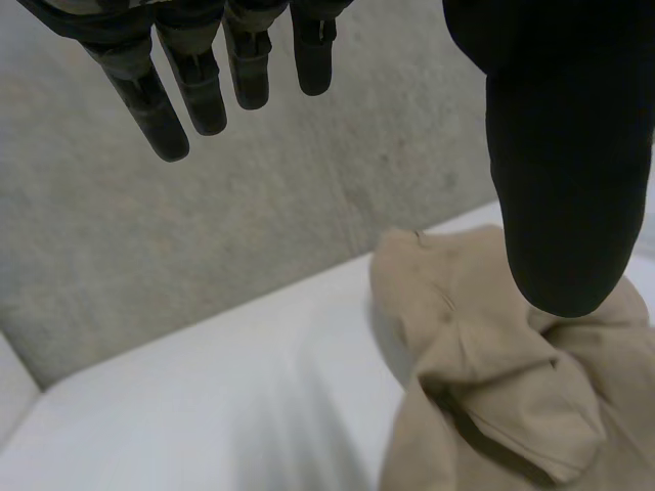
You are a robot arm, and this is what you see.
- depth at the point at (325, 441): 34.5 cm
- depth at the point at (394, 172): 71.5 cm
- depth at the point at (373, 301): 55.0 cm
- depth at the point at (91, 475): 39.4 cm
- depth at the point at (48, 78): 55.0 cm
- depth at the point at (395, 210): 73.2 cm
